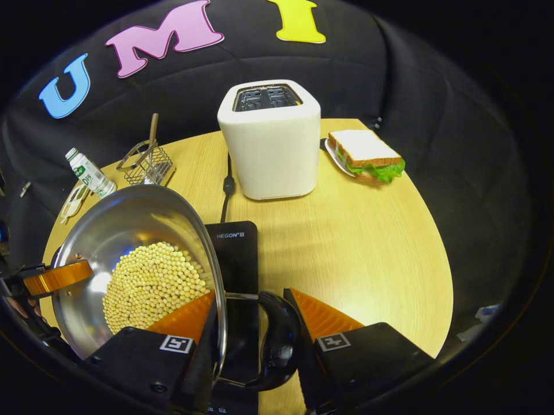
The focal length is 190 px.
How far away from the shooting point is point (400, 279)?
19.7 cm

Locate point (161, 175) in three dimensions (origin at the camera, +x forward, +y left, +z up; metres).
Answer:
(0.355, 0.259, 0.085)

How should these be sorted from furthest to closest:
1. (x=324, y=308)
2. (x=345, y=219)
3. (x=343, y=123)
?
(x=343, y=123)
(x=345, y=219)
(x=324, y=308)

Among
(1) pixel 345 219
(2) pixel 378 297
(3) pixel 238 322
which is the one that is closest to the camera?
(3) pixel 238 322

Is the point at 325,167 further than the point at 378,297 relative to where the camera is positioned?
Yes

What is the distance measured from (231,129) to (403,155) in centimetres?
76.2

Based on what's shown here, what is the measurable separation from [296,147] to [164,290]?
0.251m

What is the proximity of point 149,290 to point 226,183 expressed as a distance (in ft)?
0.765

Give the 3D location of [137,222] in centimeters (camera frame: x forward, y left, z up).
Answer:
(19.8, 18.6, -2.2)

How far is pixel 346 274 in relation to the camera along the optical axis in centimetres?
21.6

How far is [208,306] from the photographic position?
0.105 meters

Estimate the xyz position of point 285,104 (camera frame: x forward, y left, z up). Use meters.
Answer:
(0.272, -0.021, 0.201)

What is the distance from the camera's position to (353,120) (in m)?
0.456

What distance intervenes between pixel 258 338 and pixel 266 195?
0.736 ft

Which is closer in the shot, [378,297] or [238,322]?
[238,322]

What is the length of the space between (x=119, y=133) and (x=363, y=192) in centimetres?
85.1

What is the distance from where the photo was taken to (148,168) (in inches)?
12.63

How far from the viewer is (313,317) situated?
0.093 metres

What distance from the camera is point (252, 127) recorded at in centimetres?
18.9

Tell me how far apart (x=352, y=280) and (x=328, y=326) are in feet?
0.488

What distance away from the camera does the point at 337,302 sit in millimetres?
193

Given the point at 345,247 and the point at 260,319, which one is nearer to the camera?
the point at 260,319

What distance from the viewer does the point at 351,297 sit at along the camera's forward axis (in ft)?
0.637
